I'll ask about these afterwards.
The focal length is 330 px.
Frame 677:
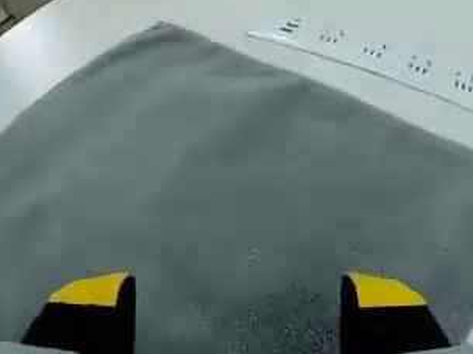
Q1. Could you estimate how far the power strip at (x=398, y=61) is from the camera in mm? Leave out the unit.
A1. 240

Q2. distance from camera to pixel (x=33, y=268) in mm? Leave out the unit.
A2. 179

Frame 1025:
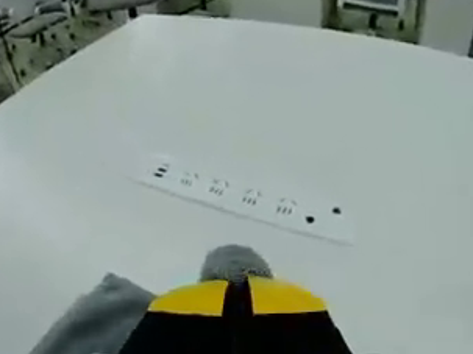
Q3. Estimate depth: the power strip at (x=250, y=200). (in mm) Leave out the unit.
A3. 386

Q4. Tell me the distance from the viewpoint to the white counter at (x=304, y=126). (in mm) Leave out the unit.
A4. 479

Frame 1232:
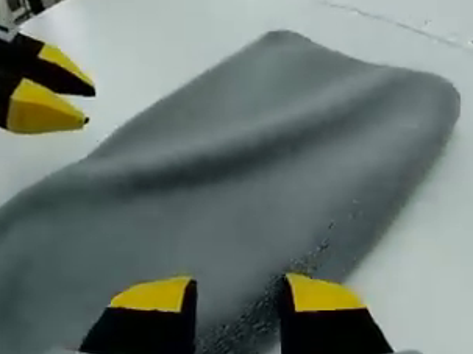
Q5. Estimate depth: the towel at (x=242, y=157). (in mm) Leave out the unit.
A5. 173

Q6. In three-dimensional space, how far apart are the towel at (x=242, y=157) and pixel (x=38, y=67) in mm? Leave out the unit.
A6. 131

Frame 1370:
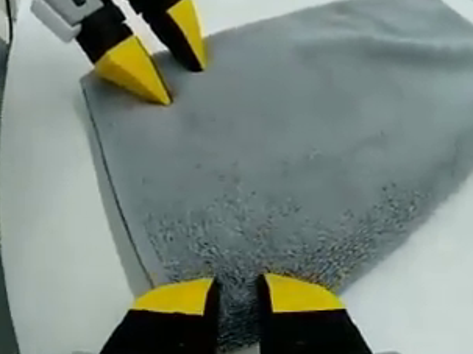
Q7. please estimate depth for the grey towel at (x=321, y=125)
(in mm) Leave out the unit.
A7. 173

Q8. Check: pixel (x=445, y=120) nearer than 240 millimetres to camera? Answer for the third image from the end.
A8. No.

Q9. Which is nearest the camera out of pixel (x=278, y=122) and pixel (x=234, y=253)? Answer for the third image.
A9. pixel (x=234, y=253)

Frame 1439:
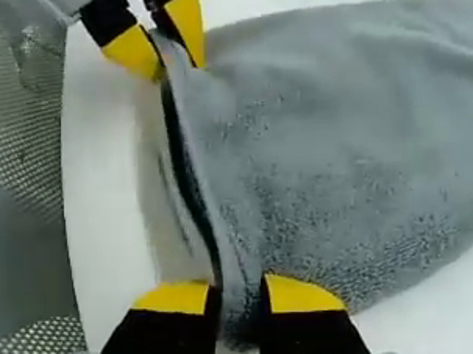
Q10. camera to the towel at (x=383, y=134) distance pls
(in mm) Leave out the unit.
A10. 167

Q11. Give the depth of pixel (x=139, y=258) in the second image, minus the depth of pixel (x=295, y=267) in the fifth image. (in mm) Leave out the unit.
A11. 197

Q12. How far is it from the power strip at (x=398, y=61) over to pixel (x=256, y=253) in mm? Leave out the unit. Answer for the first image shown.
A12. 196

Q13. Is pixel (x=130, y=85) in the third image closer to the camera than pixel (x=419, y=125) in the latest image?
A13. No.

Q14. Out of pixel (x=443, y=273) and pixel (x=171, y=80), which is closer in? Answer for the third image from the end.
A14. pixel (x=443, y=273)

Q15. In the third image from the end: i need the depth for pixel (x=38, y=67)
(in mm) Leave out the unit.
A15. 161

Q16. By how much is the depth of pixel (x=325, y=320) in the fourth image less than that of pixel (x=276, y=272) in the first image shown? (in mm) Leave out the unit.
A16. 78

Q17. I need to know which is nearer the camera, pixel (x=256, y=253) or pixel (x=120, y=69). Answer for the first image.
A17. pixel (x=256, y=253)

